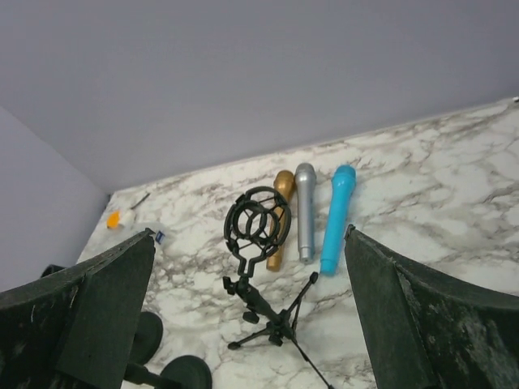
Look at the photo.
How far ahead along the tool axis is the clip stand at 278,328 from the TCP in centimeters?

7.2 centimeters

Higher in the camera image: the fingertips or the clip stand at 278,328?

the fingertips

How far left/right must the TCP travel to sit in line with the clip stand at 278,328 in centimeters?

right by 3.2 centimeters

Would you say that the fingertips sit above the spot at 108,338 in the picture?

yes

